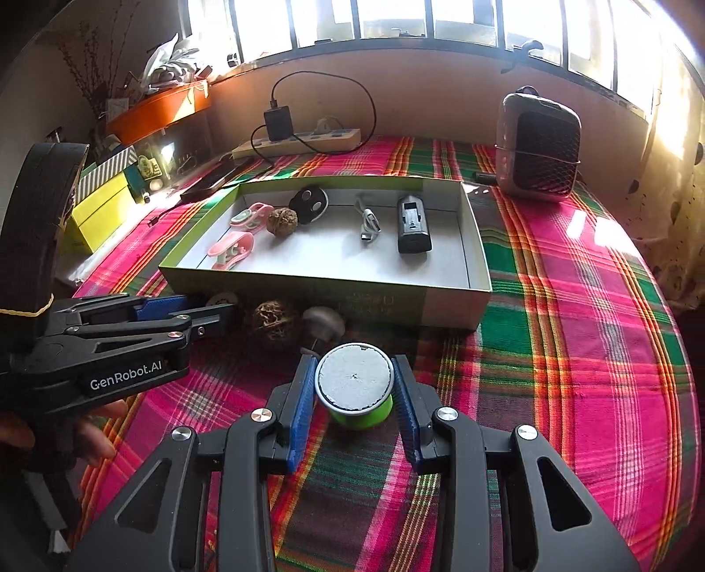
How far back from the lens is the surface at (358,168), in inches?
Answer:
13.8 in
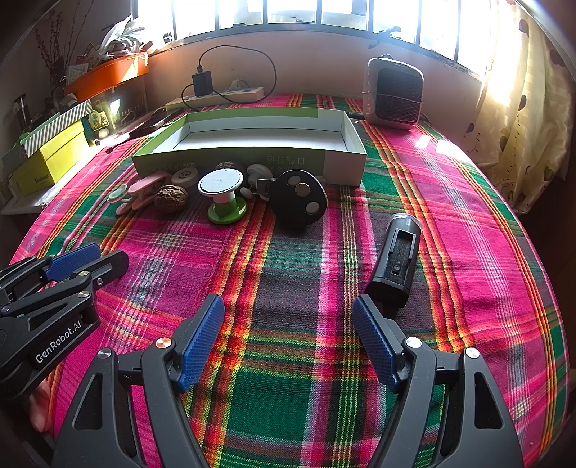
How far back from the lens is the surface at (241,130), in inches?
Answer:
11.5 in
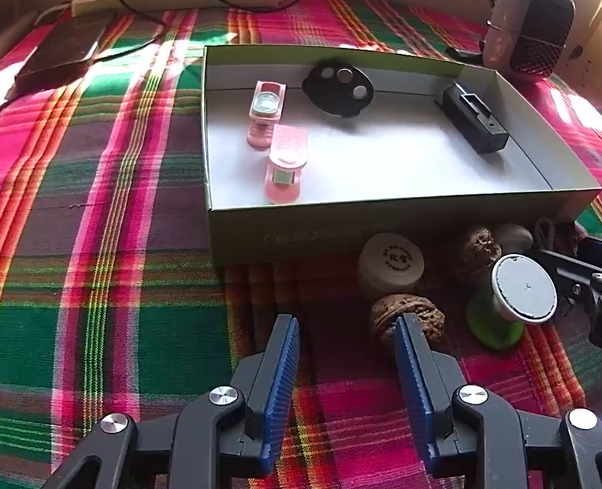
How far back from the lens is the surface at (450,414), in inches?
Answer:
2.8 in
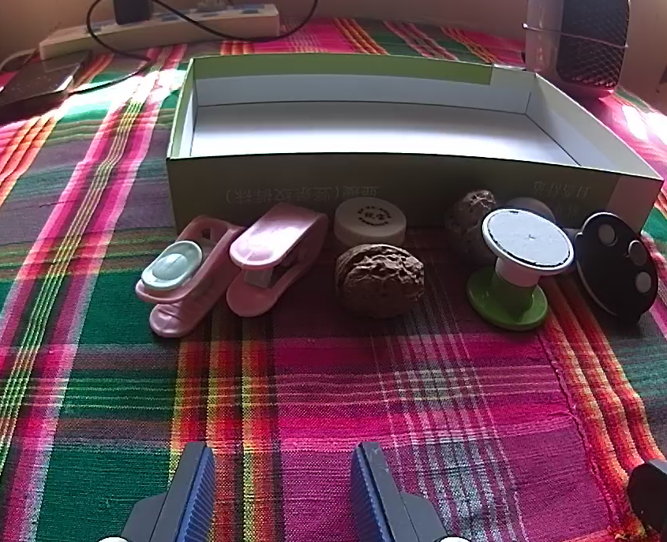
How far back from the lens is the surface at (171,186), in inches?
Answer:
6.8 in
